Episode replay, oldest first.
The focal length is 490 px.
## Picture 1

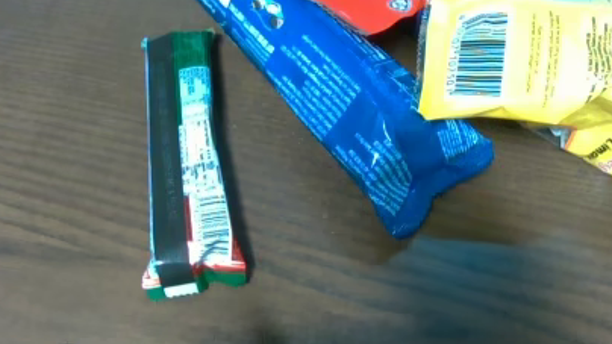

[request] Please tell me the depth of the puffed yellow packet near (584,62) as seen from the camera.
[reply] Around 17.7 cm
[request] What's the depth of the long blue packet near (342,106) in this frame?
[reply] Around 19.6 cm
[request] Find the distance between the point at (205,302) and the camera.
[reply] Around 18.7 cm
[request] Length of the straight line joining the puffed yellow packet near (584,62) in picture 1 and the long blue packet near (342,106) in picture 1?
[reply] Around 8.9 cm
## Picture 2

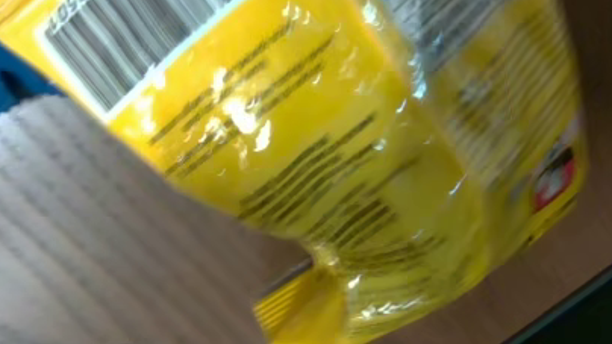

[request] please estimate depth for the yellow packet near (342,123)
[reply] Around 9.0 cm
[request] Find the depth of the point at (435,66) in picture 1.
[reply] Around 19.0 cm
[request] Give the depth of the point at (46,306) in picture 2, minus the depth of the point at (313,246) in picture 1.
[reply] -4.7 cm
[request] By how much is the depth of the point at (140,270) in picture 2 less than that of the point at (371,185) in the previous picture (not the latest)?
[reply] 3.4 cm
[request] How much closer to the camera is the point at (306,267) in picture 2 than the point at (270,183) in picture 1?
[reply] 5.3 cm
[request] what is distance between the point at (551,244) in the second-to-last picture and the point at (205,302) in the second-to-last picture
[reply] Around 14.1 cm
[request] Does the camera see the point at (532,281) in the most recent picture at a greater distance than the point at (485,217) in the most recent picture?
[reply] Yes
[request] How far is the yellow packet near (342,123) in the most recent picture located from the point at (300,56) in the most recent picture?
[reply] Around 1.4 cm
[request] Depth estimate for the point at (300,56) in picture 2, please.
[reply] Around 8.6 cm
